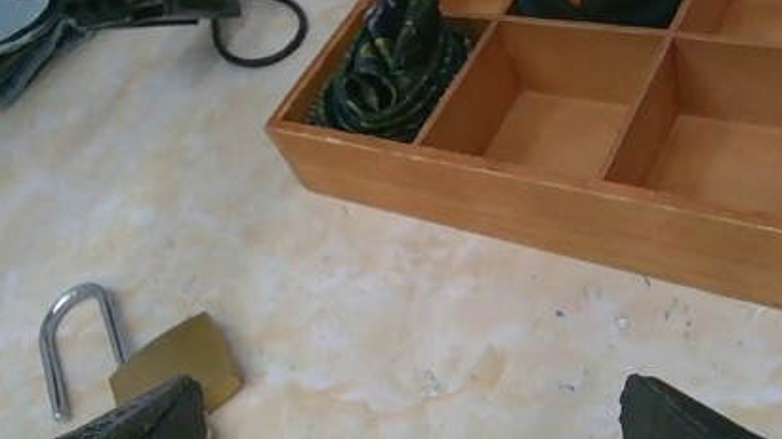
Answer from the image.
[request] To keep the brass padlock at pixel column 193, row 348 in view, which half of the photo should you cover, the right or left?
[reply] right
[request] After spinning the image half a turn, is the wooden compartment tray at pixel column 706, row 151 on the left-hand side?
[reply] yes
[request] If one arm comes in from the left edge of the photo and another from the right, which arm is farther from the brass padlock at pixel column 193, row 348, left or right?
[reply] right
